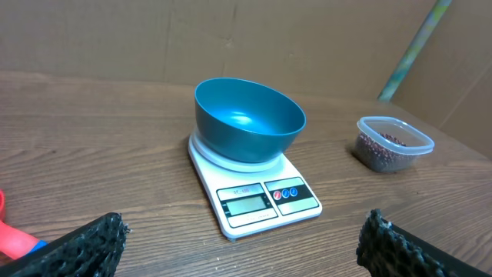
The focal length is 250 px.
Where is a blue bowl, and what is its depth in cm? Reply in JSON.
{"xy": [250, 118], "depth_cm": 44.8}
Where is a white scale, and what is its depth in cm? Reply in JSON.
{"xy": [262, 197], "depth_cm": 33.0}
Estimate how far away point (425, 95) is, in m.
0.914
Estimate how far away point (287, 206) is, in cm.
33.2
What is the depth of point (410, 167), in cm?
56.3
